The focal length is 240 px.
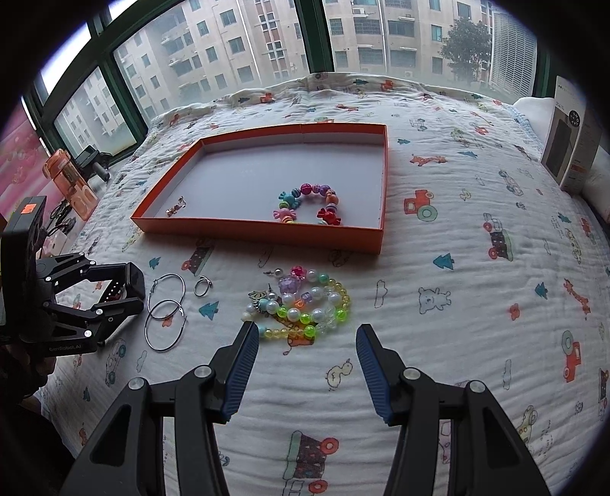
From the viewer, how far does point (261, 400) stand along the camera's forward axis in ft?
0.435

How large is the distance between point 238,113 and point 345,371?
1.763ft

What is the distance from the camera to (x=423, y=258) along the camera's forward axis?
0.561 ft

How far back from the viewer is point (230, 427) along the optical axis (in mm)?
123

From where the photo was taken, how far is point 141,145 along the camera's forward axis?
18.28 inches

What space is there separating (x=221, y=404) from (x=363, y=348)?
2.71 inches

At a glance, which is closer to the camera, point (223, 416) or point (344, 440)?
point (223, 416)

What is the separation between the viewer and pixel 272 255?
0.199 metres

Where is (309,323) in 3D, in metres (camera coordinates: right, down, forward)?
(0.002, 0.041, 0.159)

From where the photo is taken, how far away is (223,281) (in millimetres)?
193

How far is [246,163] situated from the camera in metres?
0.298

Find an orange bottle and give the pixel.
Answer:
[70,179]

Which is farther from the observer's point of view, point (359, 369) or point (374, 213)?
point (374, 213)

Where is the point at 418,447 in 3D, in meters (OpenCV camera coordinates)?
(0.030, 0.050, 0.043)

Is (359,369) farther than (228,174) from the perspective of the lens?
No

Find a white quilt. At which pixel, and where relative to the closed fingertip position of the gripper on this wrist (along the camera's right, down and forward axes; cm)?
[457, 267], offset (12.0, -3.4, 3.0)

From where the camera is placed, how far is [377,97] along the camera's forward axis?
0.375m

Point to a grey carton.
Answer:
[572,141]

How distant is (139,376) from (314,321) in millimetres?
164

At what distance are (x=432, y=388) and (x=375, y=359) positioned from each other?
2.7cm
